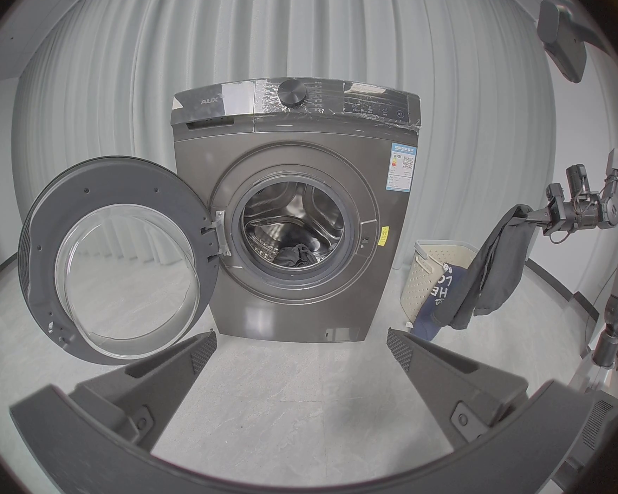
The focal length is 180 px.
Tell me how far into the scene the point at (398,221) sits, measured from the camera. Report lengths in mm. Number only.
447
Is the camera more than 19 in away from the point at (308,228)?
yes
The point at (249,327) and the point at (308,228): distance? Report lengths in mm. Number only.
462
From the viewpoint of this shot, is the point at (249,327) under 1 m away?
yes
